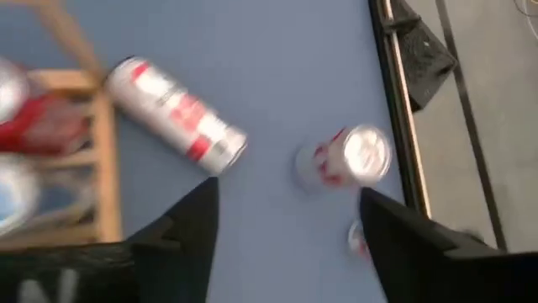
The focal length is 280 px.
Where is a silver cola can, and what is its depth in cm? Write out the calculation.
Position in the image: (150, 95)
Edges: (114, 69), (236, 158)
Apparent size = √((236 − 114)² + (158 − 69)²) = 151 px
Physical size ≈ 15.3 cm
Distance = focal length × physical size / apparent size = 280 × 15.3 / 151 = 28.4 cm
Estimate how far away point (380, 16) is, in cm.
44.2
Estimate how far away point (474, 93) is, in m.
1.664
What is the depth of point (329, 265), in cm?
36.6
